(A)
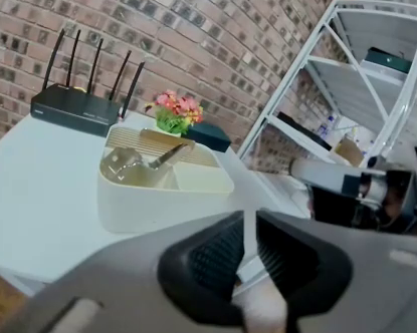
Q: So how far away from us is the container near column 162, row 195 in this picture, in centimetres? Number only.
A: 19.8
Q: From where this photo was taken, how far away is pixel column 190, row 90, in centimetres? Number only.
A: 60.8
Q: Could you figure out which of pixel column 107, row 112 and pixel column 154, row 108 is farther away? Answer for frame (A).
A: pixel column 154, row 108
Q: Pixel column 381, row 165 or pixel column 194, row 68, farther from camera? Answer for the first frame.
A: pixel column 194, row 68
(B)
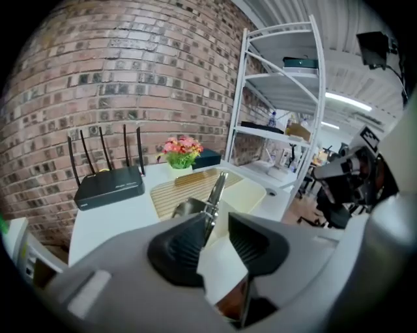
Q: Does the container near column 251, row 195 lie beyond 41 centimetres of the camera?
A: nope
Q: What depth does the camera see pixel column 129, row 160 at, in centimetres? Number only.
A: 41.1
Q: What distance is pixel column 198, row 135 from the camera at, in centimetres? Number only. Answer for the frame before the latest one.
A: 59.2
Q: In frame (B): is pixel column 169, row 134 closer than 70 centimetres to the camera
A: yep
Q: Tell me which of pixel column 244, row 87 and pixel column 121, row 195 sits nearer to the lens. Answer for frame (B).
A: pixel column 121, row 195
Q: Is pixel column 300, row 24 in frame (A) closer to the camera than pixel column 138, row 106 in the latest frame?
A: nope
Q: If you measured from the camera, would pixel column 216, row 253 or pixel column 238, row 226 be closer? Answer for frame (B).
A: pixel column 238, row 226
